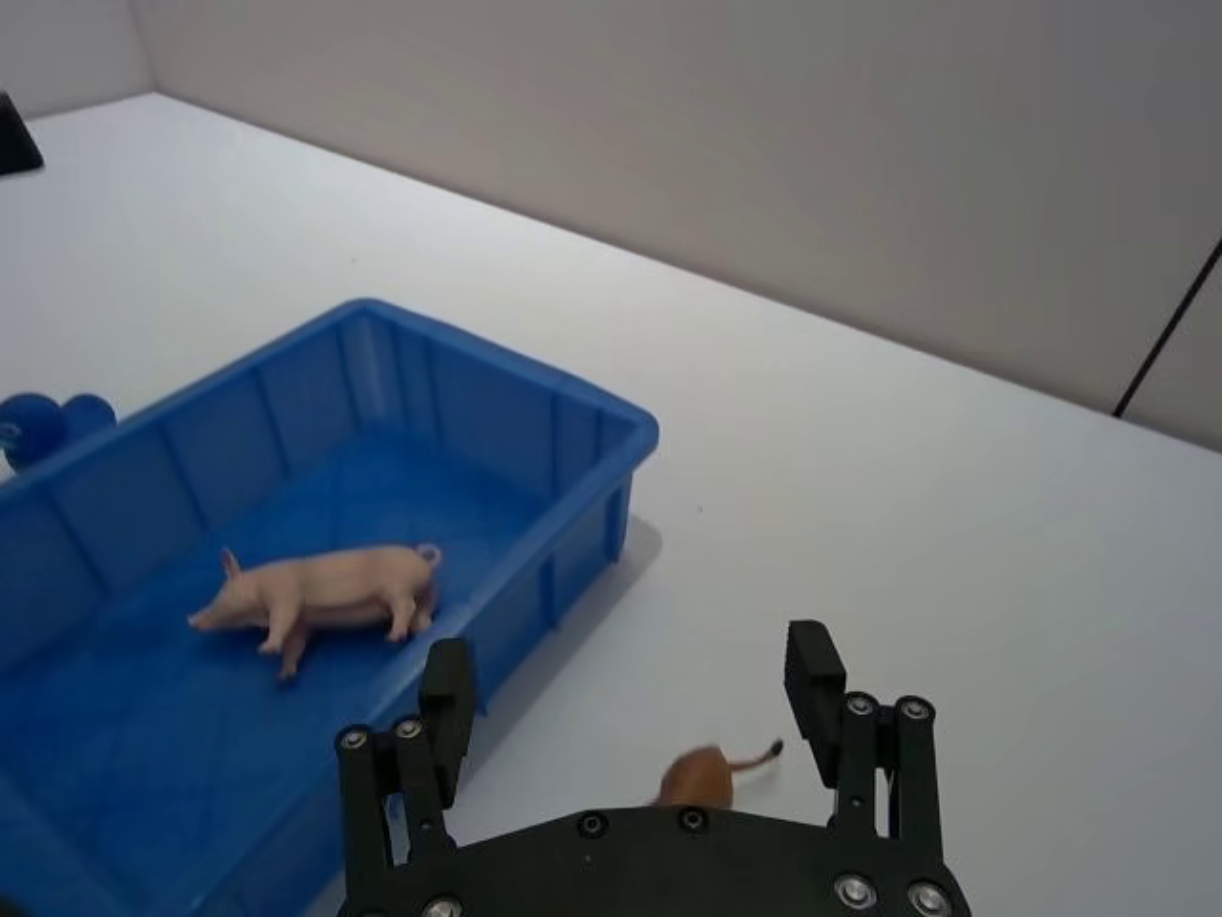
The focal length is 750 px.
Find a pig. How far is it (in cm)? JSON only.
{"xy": [363, 587], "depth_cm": 29.3}
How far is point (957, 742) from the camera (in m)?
0.29
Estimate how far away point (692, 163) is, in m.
0.52
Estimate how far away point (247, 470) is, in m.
0.35
